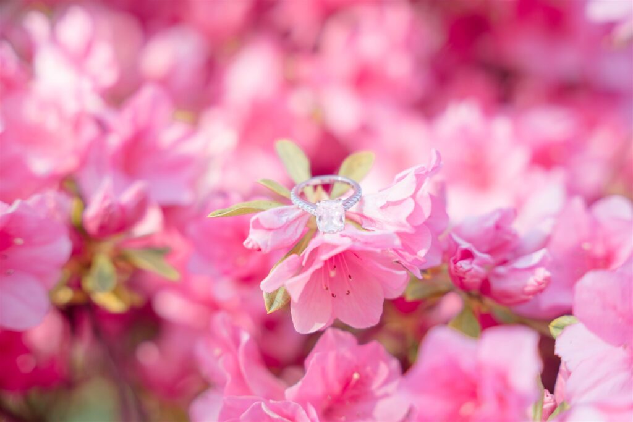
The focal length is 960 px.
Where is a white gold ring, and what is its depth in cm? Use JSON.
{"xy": [328, 206], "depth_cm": 27.8}
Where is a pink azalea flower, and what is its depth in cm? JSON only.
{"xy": [340, 280], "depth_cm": 28.7}
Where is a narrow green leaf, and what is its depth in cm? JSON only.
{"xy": [245, 208], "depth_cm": 28.6}
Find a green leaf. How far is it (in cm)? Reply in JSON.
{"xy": [281, 292], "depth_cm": 28.0}
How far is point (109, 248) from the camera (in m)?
0.354
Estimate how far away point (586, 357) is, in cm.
27.8
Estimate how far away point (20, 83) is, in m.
0.368
